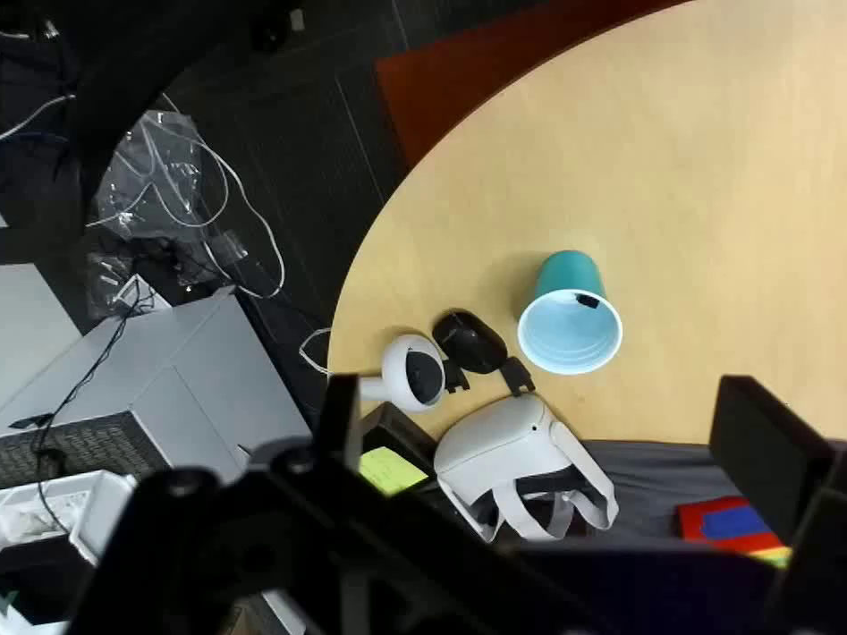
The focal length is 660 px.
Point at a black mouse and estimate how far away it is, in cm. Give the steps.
Pixel: (471, 342)
Edge pixels: (440, 319), (499, 367)
Apparent size = sqrt((499 - 440)**2 + (367 - 319)**2) = 76 px
True size ~ 8.9 cm
Distance = focal length * true size / apparent size = 660 * 8.9 / 76 = 77.3 cm
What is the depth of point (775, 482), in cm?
13.2
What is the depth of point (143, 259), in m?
1.621
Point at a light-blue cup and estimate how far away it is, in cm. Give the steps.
Pixel: (571, 332)
Edge pixels: (541, 268), (588, 371)
Apparent size = sqrt((588 - 541)**2 + (371 - 268)**2) = 113 px
True size ~ 11.2 cm
Distance = focal length * true size / apparent size = 660 * 11.2 / 113 = 65.4 cm
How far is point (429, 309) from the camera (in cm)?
75.4
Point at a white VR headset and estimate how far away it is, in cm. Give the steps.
Pixel: (507, 444)
Edge pixels: (469, 415), (564, 533)
Apparent size = sqrt((564 - 469)**2 + (533 - 415)**2) = 151 px
True size ~ 18.5 cm
Distance = focal length * true size / apparent size = 660 * 18.5 / 151 = 80.9 cm
